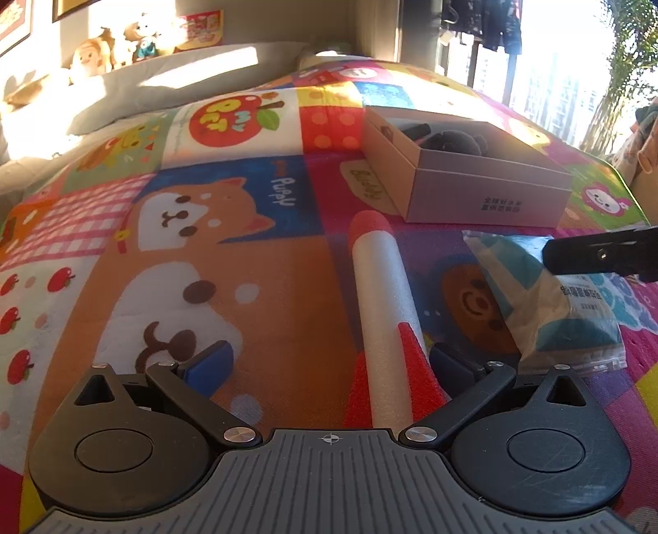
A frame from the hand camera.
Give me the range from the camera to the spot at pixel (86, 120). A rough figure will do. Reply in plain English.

It's roughly 100 centimetres from the lens.

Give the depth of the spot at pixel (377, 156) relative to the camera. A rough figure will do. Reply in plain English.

It's roughly 32 centimetres from the lens.

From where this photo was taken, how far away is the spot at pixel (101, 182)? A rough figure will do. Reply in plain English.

About 34 centimetres.

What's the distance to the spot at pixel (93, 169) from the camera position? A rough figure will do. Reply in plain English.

The depth is 35 centimetres.

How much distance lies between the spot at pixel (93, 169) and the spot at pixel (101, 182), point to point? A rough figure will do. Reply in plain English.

It comes to 5 centimetres.

